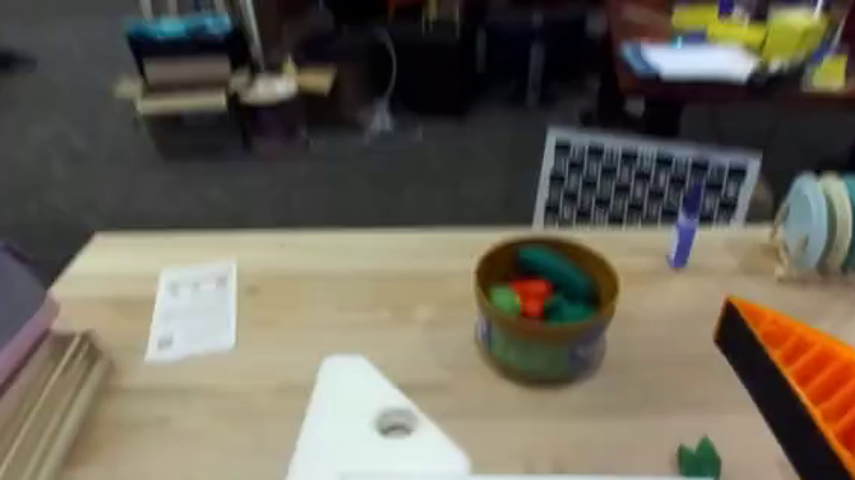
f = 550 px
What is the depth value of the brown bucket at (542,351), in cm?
51 centimetres
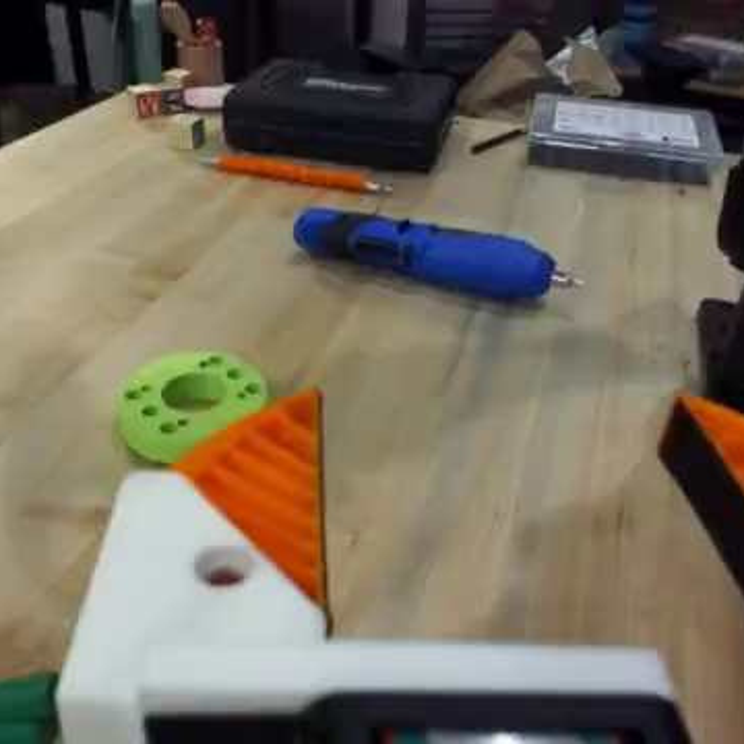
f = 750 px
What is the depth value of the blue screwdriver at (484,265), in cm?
55 centimetres
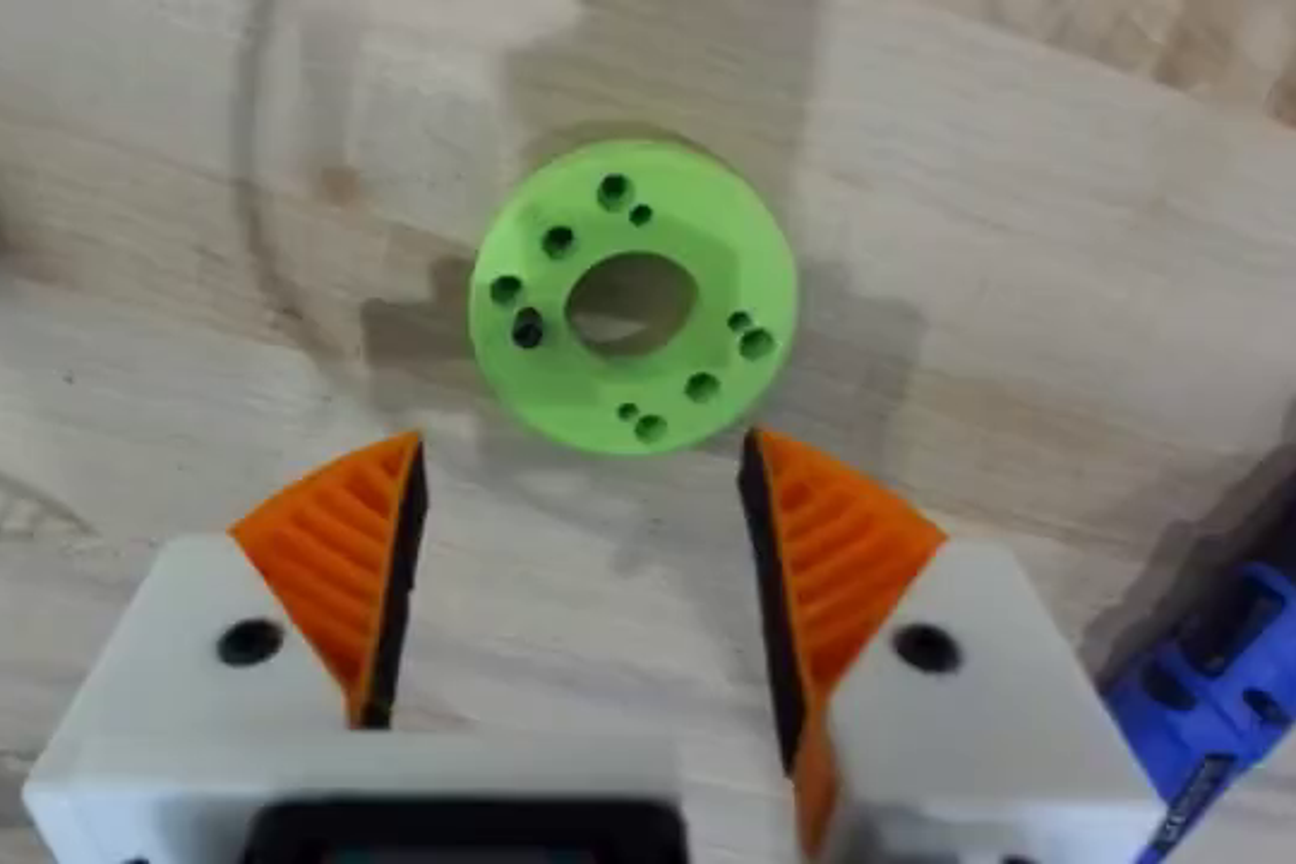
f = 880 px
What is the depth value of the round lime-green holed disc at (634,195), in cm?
22 centimetres
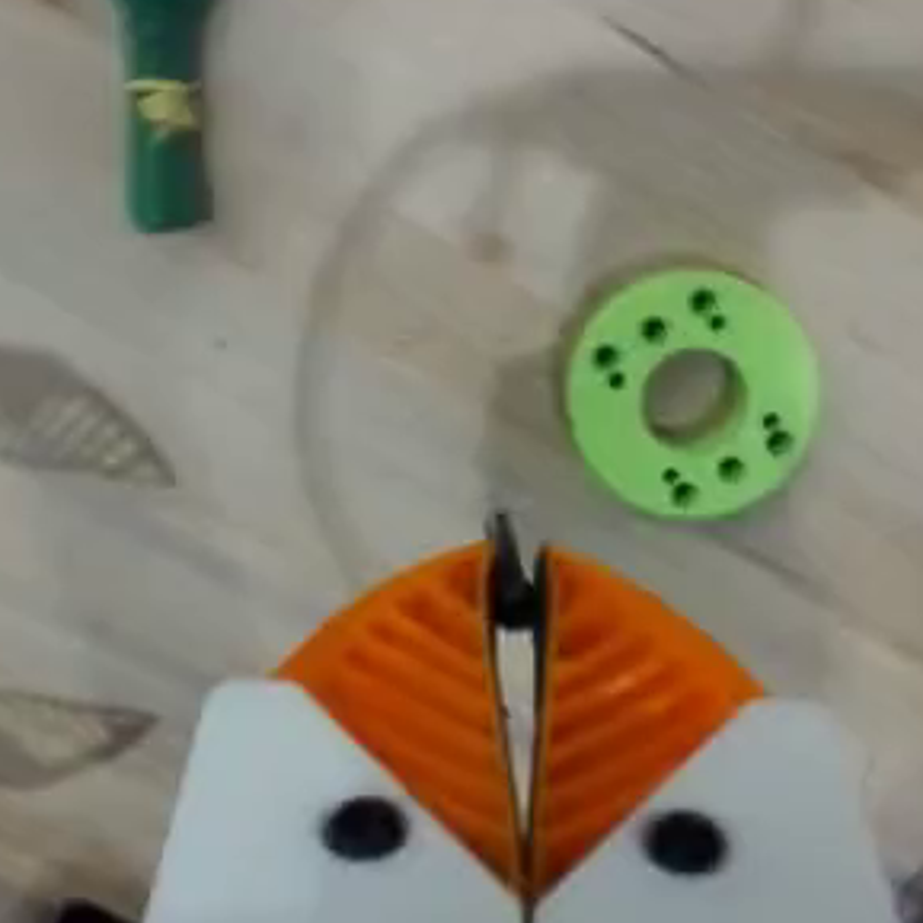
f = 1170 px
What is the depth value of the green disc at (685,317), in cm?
40 centimetres
